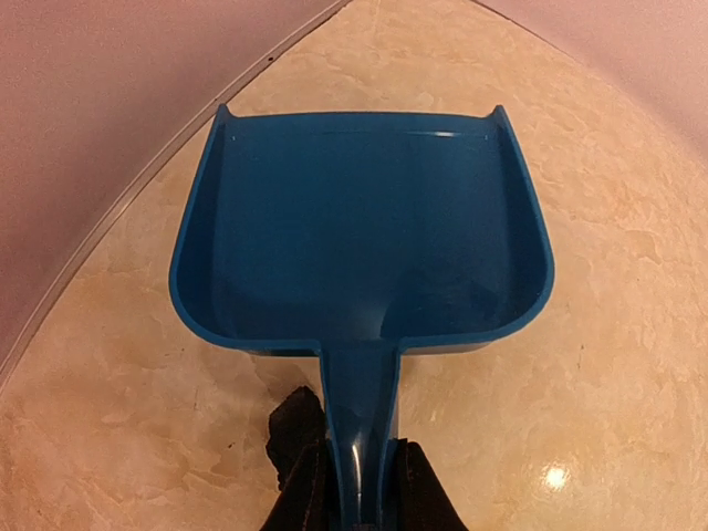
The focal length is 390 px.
Q: Which sits further from the lens, the blue dustpan at pixel (360,232) or the dark scrap at pixel (290,426)?
A: The dark scrap is further away.
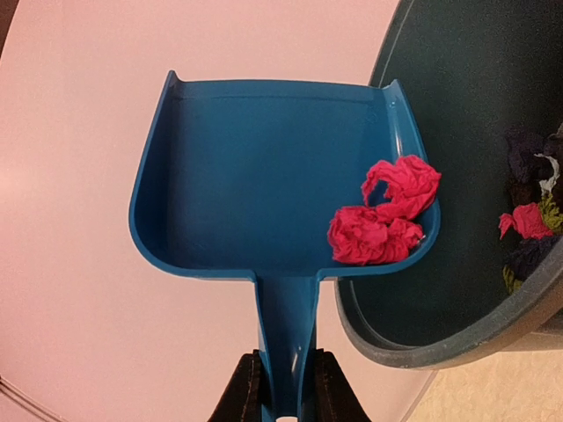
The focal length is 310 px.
Q: Which sits further from the lens, the bin at pixel (456,105) or the spot at pixel (35,127)?
A: The spot at pixel (35,127) is further away.
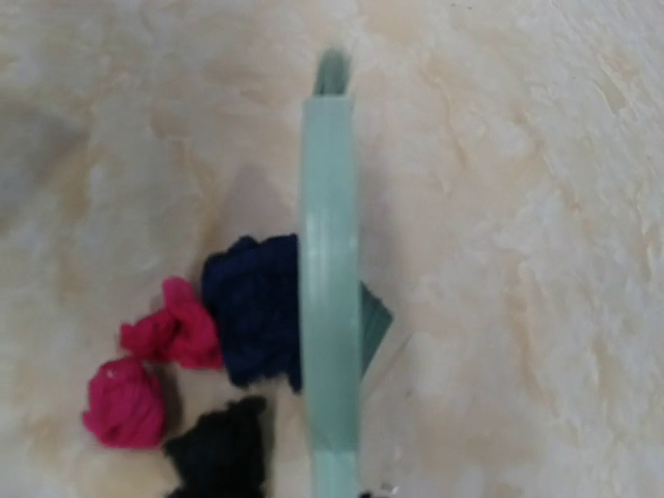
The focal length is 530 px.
Q: Which sits further from the lens, the pale green brush at pixel (330,259) or the spot at pixel (140,309)?
A: The spot at pixel (140,309) is further away.
